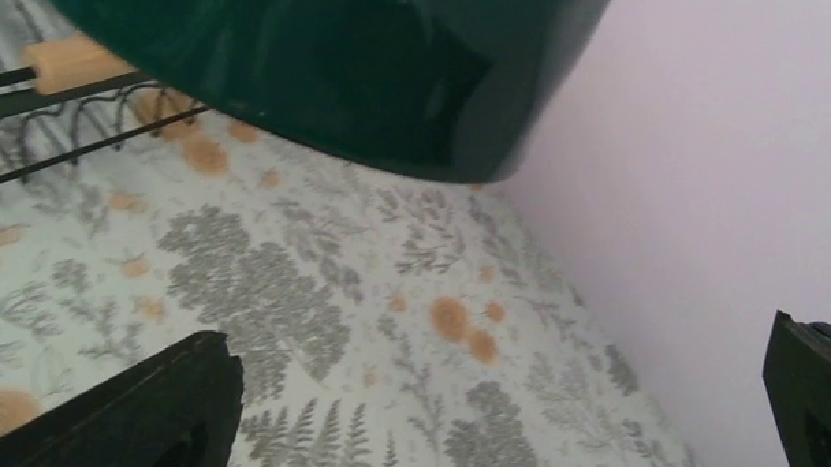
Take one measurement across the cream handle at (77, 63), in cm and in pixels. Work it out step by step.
Actual size ~ 1.8 cm
Edges: (71, 37), (83, 85)
Size in pixels = sqrt((83 - 71)**2 + (85 - 37)**2) = 49 px
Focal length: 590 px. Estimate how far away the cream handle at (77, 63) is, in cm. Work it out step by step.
Distance from the camera = focal length * actual size / size in pixels = 590 * 1.8 / 49 = 21.7 cm
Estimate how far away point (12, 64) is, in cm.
38.3
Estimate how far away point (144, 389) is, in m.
0.072
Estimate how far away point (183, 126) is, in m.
0.441
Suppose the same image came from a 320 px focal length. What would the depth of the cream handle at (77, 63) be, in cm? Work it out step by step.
Distance from the camera = focal length * actual size / size in pixels = 320 * 1.8 / 49 = 11.8 cm
